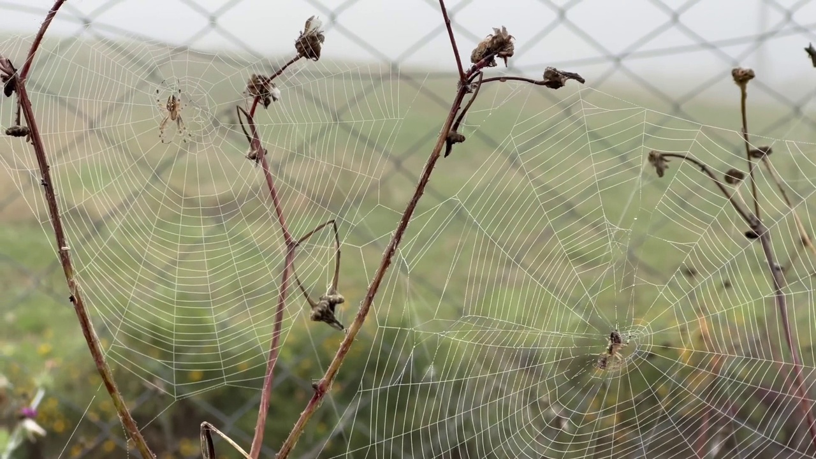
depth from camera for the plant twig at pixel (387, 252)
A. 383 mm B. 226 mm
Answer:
A. 383 mm
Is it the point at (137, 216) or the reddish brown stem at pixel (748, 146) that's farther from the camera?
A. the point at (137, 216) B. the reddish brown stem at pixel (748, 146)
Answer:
A. the point at (137, 216)
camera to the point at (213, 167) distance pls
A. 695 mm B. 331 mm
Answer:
A. 695 mm
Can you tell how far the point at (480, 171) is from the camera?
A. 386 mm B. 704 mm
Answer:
B. 704 mm
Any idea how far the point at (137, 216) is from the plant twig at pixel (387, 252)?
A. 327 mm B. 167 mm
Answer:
A. 327 mm
